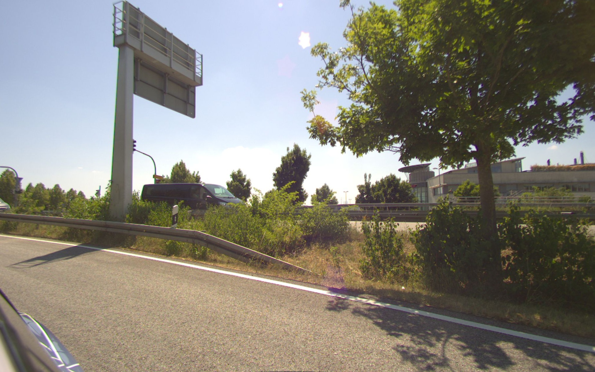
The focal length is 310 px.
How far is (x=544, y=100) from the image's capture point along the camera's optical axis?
16.6 ft

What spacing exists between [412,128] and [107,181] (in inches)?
414

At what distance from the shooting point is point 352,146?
6.00 meters

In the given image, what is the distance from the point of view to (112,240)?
30.7 ft

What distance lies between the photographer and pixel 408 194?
144ft

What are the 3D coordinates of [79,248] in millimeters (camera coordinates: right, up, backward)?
(-5817, -1689, -8431)

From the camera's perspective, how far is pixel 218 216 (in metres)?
9.84

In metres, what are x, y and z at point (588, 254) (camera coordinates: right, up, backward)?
(4.46, -1.01, -4.67)

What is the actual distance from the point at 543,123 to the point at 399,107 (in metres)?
2.40

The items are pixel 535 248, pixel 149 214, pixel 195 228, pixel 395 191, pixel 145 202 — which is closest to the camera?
pixel 535 248

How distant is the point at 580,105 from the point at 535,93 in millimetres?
870

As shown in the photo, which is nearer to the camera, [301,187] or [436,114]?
[436,114]

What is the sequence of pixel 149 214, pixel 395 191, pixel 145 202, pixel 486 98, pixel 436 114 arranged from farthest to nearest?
pixel 395 191 > pixel 145 202 > pixel 149 214 > pixel 436 114 > pixel 486 98

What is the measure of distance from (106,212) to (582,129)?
39.9 feet

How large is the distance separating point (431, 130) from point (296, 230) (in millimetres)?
4081

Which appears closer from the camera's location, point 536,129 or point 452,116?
point 536,129

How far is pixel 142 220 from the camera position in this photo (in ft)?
31.8

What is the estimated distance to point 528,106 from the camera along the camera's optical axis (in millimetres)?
5256

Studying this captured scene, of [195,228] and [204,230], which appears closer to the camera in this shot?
[204,230]

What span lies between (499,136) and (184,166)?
5065cm

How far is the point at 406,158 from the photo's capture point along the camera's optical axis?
5.48m

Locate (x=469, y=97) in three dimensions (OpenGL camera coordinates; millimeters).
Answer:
(2786, 1336, -4861)

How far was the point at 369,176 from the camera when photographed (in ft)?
129
